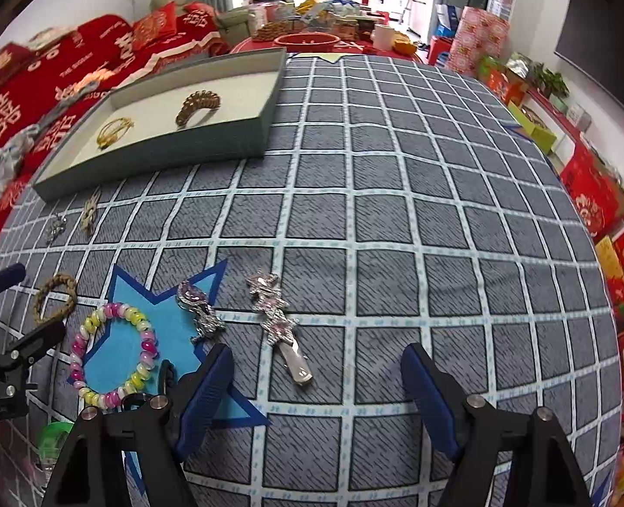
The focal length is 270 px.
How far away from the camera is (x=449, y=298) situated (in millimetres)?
131

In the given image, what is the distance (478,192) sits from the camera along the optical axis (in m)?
0.17

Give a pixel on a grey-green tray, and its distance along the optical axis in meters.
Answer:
(159,149), 0.175 meters

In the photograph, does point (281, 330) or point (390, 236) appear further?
point (390, 236)

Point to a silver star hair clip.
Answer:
(278, 325)

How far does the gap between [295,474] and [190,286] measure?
108mm

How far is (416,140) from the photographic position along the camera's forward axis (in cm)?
20.7

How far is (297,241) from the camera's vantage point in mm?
151

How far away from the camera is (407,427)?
0.321 ft

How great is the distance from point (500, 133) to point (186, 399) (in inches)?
14.14

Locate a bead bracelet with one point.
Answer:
(115, 355)

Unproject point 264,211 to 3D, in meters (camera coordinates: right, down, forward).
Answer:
(-0.030, -0.026, 0.164)

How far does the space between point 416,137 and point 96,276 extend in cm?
28.0

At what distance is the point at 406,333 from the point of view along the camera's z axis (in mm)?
123

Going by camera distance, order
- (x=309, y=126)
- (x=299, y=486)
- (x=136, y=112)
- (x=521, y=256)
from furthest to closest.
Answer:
(x=136, y=112) → (x=309, y=126) → (x=521, y=256) → (x=299, y=486)

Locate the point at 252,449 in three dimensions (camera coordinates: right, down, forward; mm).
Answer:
(-28, 87, 95)

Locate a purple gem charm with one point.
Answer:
(200, 310)

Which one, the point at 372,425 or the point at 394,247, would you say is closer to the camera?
the point at 372,425

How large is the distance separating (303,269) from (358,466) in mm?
103

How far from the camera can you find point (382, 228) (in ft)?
0.51

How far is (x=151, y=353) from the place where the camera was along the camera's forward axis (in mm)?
113
